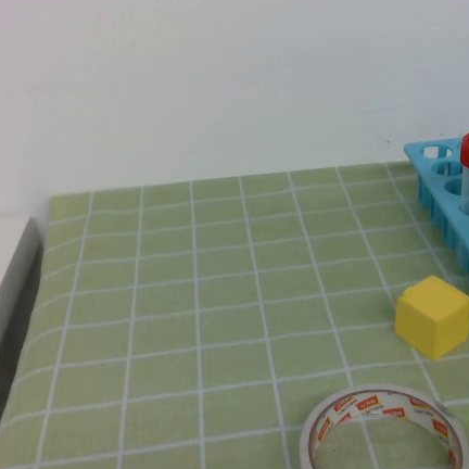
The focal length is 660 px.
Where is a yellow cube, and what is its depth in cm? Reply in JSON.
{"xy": [432, 316], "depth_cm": 43.1}
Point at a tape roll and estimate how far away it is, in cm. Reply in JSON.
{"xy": [369, 400], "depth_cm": 40.4}
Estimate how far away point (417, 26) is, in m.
0.611
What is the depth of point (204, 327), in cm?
49.2
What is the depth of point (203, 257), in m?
0.568
